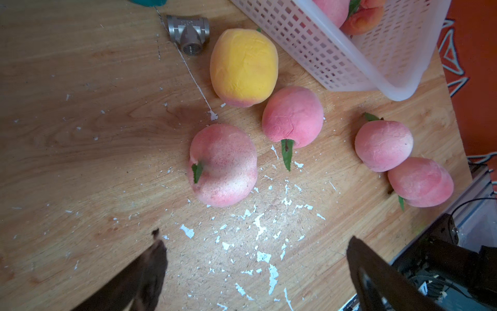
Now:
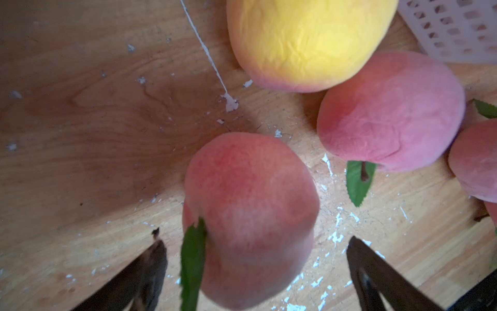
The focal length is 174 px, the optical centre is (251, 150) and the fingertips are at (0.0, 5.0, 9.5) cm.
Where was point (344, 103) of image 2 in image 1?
[269, 110]
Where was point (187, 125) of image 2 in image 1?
[188, 128]
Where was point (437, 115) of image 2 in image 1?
[303, 111]
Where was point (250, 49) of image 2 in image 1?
[220, 86]
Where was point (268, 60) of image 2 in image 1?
[227, 91]
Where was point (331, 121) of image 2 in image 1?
[265, 120]
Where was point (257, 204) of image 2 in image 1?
[223, 142]
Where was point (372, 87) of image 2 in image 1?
[278, 101]
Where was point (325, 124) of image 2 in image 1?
[264, 123]
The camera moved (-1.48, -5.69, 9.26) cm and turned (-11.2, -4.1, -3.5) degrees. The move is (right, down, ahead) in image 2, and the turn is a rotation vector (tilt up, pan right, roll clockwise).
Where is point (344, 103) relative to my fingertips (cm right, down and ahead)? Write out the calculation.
Same point in image 1: (269, 110)
Lens distortion: small
With the camera's turn undone = (269, 110) rotated by (11.2, 4.1, 3.5) degrees = (287, 73)
Shift in x = 287 − 344 = -57 px
Pixels from centre = 287 − 251 = 36 px
Depth = (focal length × move right − pixels from centre × move ahead) / shift = (174 × (-1.48) − 36 × 9.26) / (-57) = (-257.52 − 333.36) / (-57) = -590.88 / (-57) = 10.4 cm
Right of the camera = (x − centre x) × depth / focal length = (344 − 251) × 10.4 / 174 = 5.6 cm
Down from the camera = (y − centre y) × depth / focal length = (103 − 150) × 10.4 / 174 = -2.8 cm
From the fingertips = (right, down, depth) − fingertips = (5.6, -2.8, 10.4) − (0.0, 5.0, 9.5) = (5.6, -7.8, 0.9) cm
Between the fingers? no
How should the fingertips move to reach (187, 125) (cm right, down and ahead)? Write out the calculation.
Same point in image 1: (188, 128)
Lens distortion: small
With the camera's turn undone = (188, 128) rotated by (11.2, 4.1, 3.5) degrees = (202, 89)
Shift in y = 89 − 125 = -36 px
Pixels from centre = 89 − 150 = -61 px
Depth = (focal length × move down − pixels from centre × move ahead) / shift = (174 × (-5.69) − (-61) × 9.26) / (-36) = (-990.06 − (-564.86)) / (-36) = -425.2 / (-36) = 11.8 cm
Right of the camera = (x − centre x) × depth / focal length = (187 − 251) × 11.8 / 174 = -4.3 cm
Down from the camera = (y − centre y) × depth / focal length = (125 − 150) × 11.8 / 174 = -1.7 cm
From the fingertips = (right, down, depth) − fingertips = (-4.3, -1.7, 11.8) − (0.0, 5.0, 9.5) = (-4.3, -6.7, 2.3) cm
Between the fingers? no
